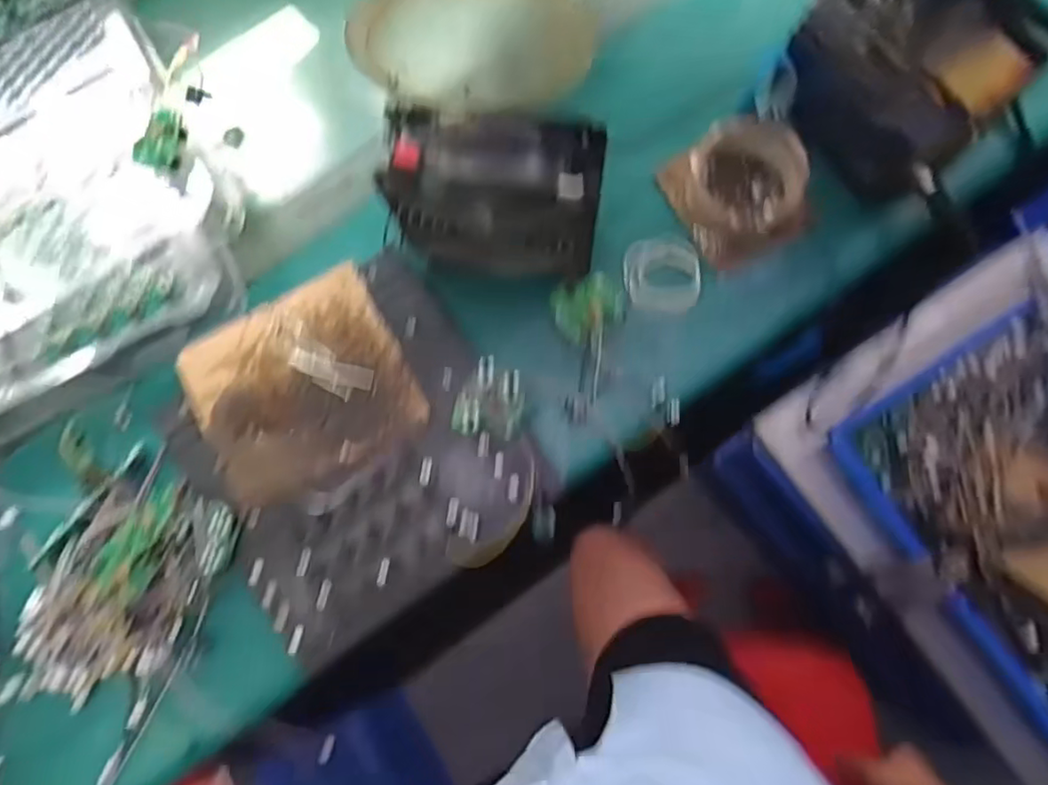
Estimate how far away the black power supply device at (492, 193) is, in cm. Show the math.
Endpoints: (375, 183), (602, 183)
Actual size ≈ 16.1 cm
Apparent size = 602 - 375 = 227 px
Focal length ≈ 620 px
Distance from the camera = focal length * actual size / apparent size = 620 * 16.1 / 227 = 44.0 cm
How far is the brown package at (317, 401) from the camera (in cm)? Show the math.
Endpoints: (204, 440), (398, 342)
Actual size ≈ 17.4 cm
Apparent size = sqrt((398 - 204)^2 + (440 - 342)^2) = 217 px
Distance from the camera = focal length * actual size / apparent size = 620 * 17.4 / 217 = 49.7 cm
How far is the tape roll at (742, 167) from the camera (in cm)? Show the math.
Endpoints: (689, 171), (810, 171)
Actual size ≈ 9.5 cm
Apparent size = 810 - 689 = 121 px
Distance from the camera = focal length * actual size / apparent size = 620 * 9.5 / 121 = 48.7 cm
